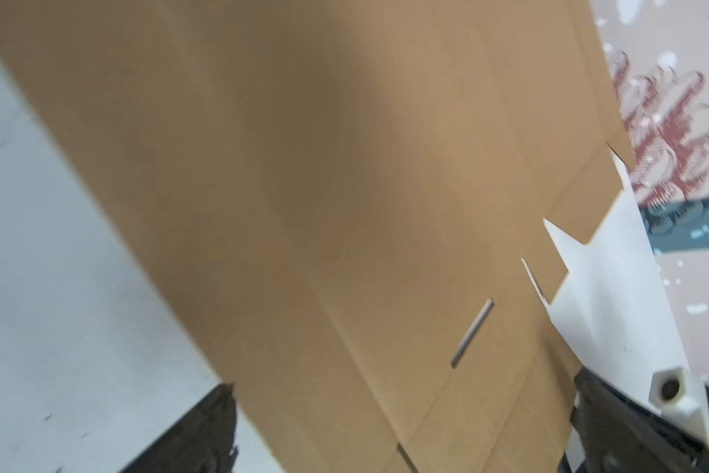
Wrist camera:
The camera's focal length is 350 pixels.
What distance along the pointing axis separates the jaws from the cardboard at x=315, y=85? 124 mm
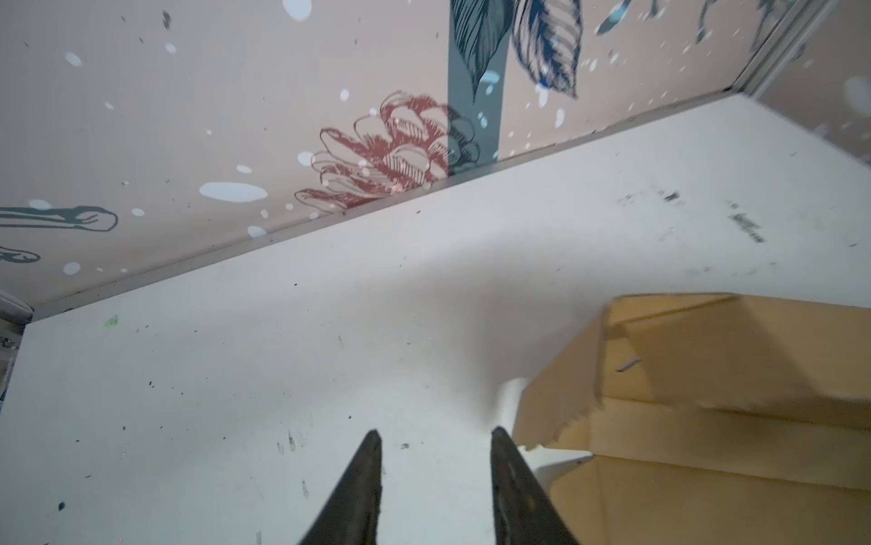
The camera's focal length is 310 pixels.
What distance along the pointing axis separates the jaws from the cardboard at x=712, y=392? 25 mm
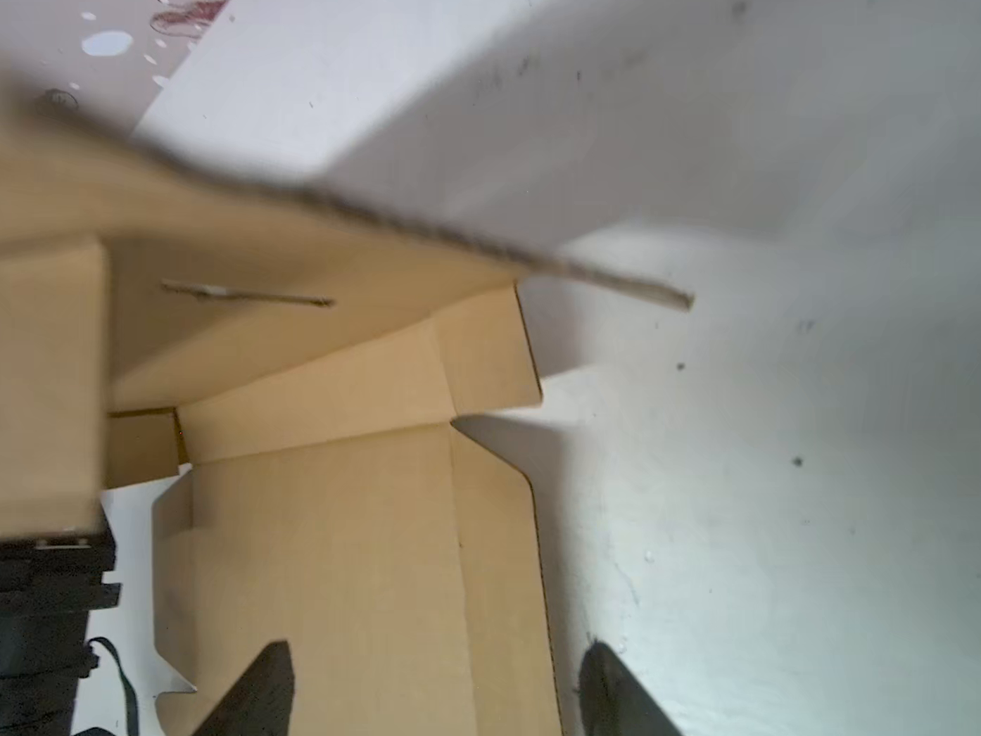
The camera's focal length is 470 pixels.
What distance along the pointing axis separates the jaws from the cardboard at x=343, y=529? 137 mm
